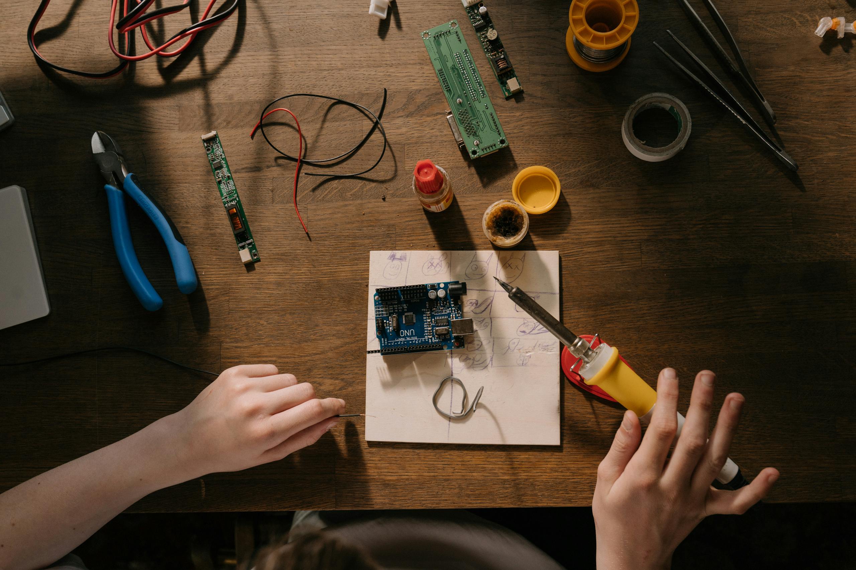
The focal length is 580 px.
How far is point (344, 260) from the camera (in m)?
0.454
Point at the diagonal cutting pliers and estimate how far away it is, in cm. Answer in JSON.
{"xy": [121, 225], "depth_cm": 45.4}
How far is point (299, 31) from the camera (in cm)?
46.8
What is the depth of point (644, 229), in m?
0.440
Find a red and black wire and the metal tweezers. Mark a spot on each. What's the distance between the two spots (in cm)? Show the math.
Red and black wire: at (323, 160), depth ≈ 46.3 cm
Metal tweezers: at (728, 100), depth ≈ 44.5 cm
Gap in the image plane ≈ 31.3 cm
Depth gap = 46.3 - 44.5 = 1.8 cm
Total distance = √(gap in the image plane² + depth gap²) = √(31.3² + 1.8²) = 31.4 cm
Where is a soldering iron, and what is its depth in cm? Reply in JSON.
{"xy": [610, 373], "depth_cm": 38.0}
